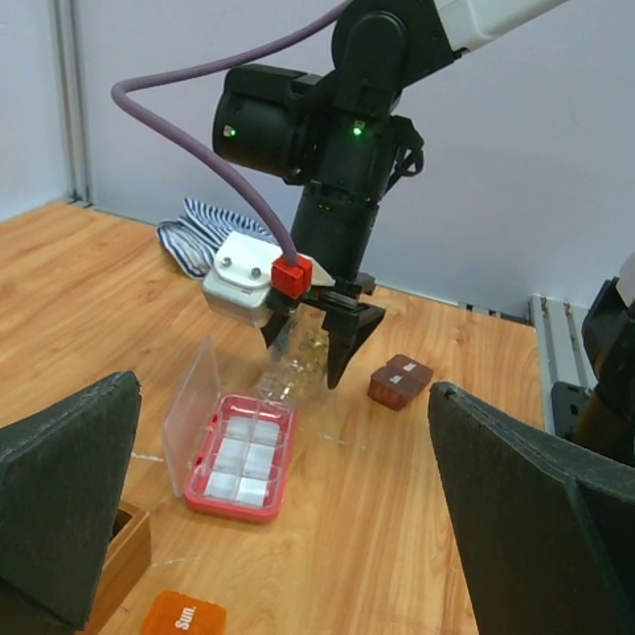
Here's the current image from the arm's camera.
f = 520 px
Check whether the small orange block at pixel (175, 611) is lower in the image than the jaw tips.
Yes.
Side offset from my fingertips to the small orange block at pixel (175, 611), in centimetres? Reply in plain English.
Looks like 5.3 centimeters to the left.
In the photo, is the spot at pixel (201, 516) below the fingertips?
Yes.
